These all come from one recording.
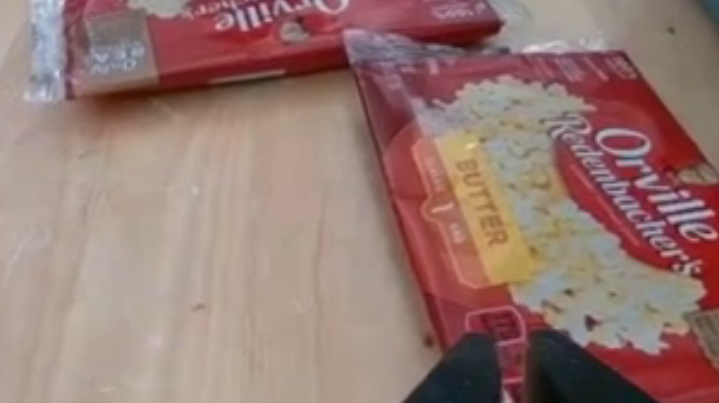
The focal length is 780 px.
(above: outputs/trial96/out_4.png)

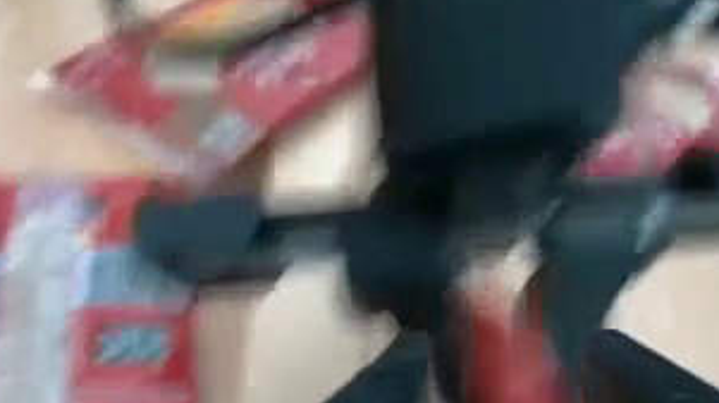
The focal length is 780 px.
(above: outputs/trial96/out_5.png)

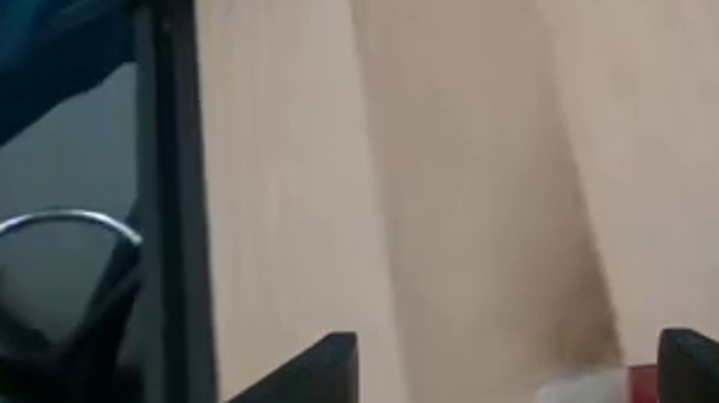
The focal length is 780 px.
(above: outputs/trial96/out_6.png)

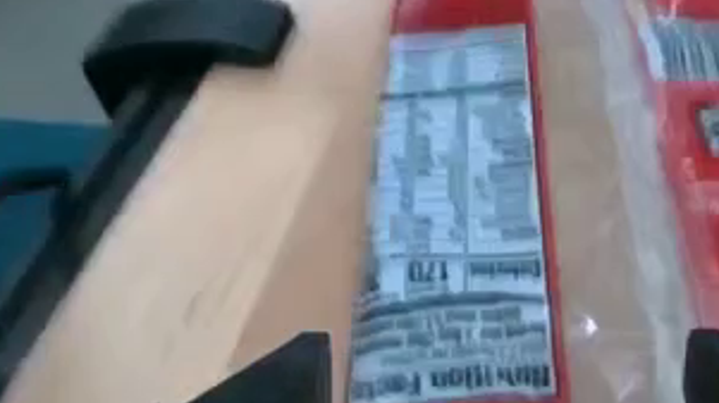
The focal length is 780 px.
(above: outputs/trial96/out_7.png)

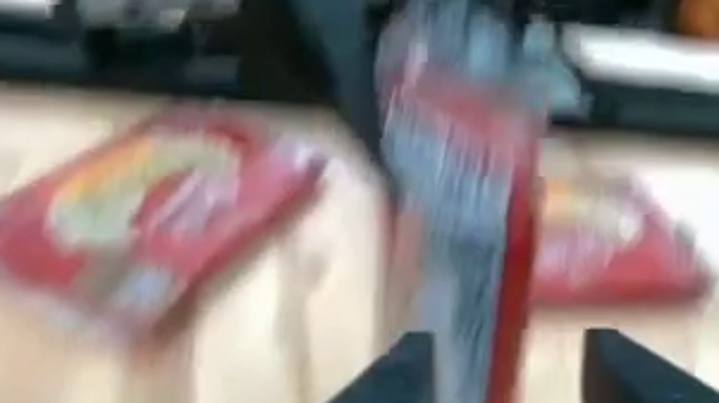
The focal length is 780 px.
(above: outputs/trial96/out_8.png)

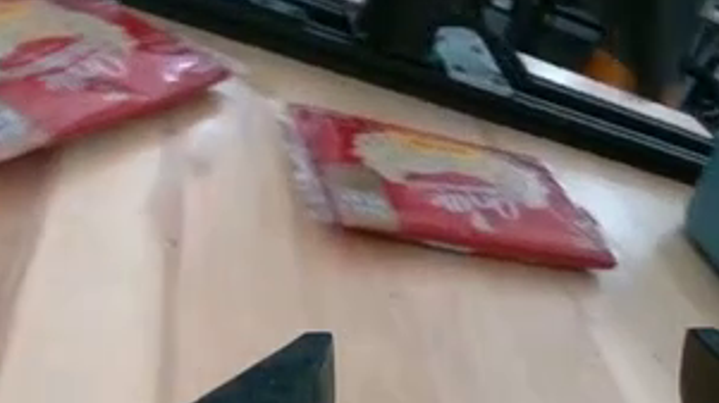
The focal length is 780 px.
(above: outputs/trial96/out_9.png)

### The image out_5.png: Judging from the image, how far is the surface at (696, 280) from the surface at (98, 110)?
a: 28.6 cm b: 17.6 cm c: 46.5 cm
a

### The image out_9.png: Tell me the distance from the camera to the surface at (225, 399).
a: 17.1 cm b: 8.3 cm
b

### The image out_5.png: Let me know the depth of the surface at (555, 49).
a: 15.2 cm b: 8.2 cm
a

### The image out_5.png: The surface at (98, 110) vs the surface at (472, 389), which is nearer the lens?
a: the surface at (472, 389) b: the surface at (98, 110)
a

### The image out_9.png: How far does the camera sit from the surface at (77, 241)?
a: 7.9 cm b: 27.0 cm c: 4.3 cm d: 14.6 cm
b

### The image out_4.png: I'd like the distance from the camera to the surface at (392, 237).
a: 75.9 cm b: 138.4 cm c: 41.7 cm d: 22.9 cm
d

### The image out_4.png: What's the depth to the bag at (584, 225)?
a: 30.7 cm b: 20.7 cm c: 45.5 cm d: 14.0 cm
b

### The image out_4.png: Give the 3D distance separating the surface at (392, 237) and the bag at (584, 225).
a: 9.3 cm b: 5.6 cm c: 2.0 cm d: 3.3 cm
b

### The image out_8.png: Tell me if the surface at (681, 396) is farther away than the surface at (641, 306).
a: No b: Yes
a

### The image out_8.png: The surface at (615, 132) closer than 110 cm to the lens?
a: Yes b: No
a

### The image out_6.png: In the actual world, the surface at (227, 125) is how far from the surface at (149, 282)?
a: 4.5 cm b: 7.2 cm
a

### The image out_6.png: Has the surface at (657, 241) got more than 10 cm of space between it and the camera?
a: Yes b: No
a

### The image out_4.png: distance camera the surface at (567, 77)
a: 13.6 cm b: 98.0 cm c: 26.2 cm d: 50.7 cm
c

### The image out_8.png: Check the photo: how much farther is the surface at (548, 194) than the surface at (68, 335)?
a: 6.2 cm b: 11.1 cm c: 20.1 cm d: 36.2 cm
b

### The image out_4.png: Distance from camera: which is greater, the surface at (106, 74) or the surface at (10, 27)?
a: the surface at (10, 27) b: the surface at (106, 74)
a

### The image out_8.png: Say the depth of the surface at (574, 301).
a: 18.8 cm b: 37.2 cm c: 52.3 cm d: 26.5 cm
b

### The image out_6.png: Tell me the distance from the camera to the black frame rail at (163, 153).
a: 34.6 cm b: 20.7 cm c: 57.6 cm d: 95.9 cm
b

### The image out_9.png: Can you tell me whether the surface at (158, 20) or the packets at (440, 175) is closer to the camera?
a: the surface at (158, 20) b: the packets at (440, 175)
b

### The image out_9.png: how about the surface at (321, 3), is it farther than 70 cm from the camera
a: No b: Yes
a

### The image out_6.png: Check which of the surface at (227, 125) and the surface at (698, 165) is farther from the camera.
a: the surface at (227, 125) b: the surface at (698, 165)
a

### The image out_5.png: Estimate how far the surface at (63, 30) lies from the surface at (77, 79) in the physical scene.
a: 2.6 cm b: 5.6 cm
b

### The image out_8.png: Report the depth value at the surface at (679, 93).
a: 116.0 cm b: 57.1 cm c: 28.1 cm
b

